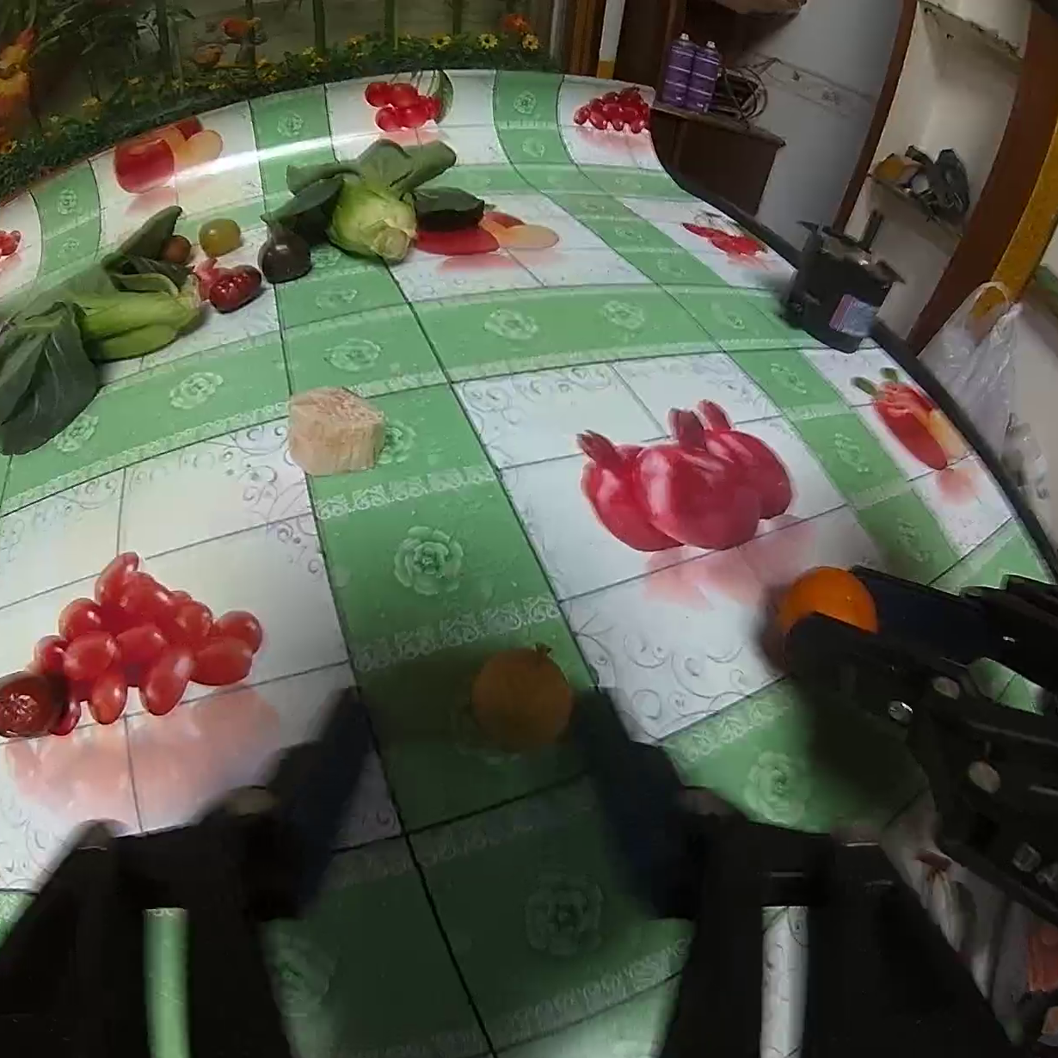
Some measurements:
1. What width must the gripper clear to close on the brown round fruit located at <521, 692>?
23 mm.
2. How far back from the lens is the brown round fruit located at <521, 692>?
113 mm.
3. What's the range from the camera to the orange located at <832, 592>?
121 mm.
